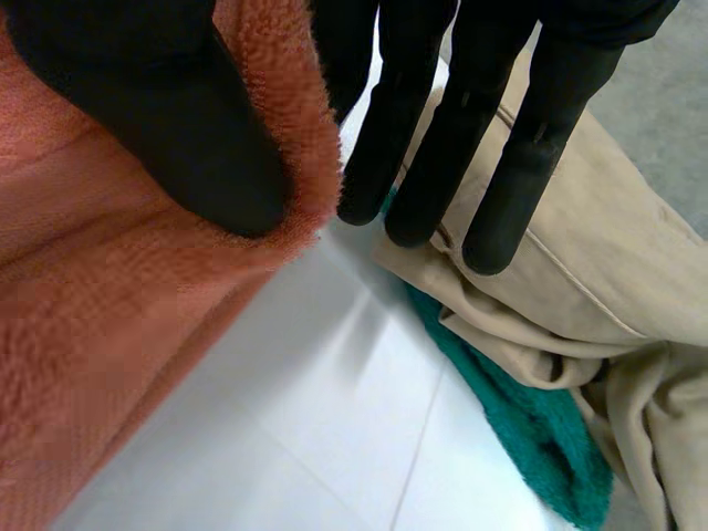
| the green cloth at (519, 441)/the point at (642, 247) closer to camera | The point at (642, 247) |
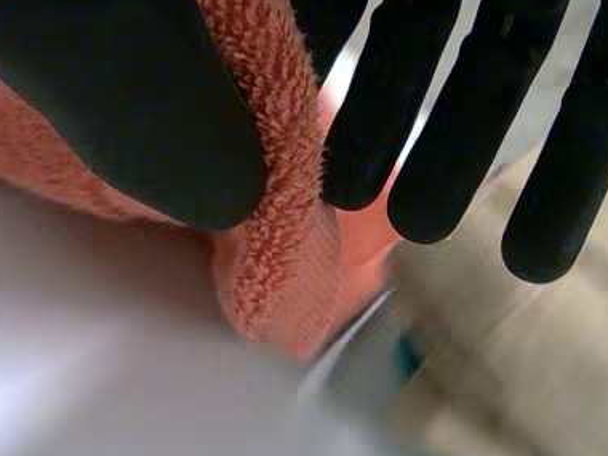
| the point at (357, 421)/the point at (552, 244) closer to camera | The point at (552, 244) |
